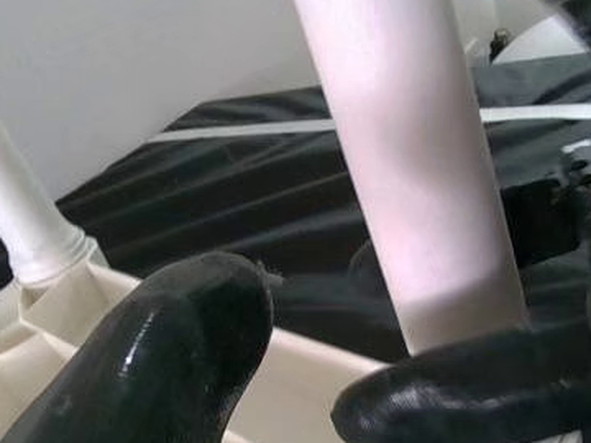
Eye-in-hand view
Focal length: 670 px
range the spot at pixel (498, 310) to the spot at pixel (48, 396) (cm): 13
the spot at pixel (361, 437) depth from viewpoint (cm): 16
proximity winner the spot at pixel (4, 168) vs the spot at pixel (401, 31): spot at pixel (401, 31)
